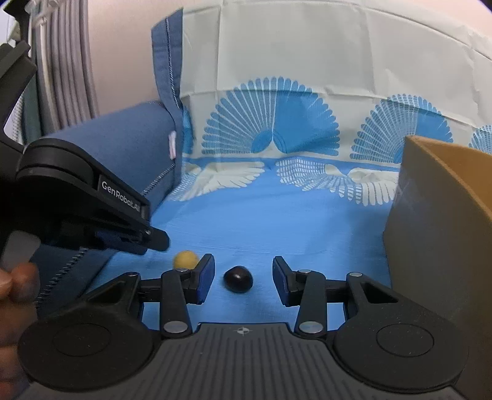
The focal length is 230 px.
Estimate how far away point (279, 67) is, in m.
0.386
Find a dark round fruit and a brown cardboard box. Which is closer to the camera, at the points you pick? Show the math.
Dark round fruit: pixel (237, 278), depth ≈ 20.7 cm
Brown cardboard box: pixel (437, 222), depth ≈ 12.8 cm
Compare the depths: 12.8 < 20.7
Answer: brown cardboard box
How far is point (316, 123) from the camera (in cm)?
40.9
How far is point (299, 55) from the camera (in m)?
0.370
